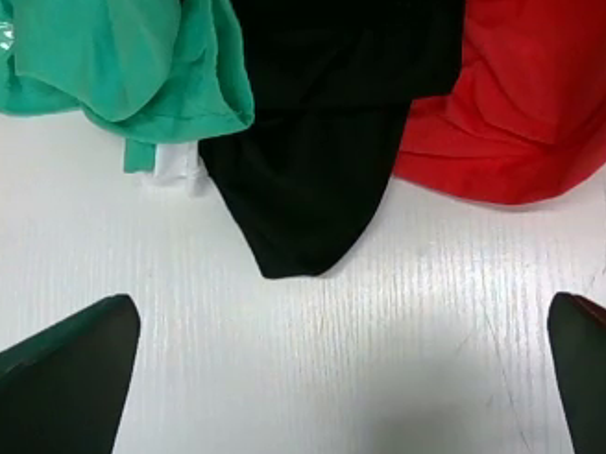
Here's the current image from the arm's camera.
Q1. Give me the depth of pixel 455,100. A rough figure will do.
A1. 15 inches.

Q2. Give me the depth of pixel 444,183. A rough figure will do.
A2. 16 inches.

Q3. Give me the depth of pixel 242,262. A rough figure will do.
A3. 17 inches.

Q4. Give me the depth of pixel 250,390. A rough figure will do.
A4. 16 inches.

Q5. Give me the depth of pixel 547,257. A rough figure will do.
A5. 16 inches.

Q6. Give me the depth of pixel 418,325. A rough figure will do.
A6. 16 inches.

Q7. How far is pixel 250,390 located from pixel 586,213? A rough figure will do.
A7. 8 inches.

Q8. Next, the distance between pixel 547,257 and pixel 242,262. A rough figure will do.
A8. 7 inches.

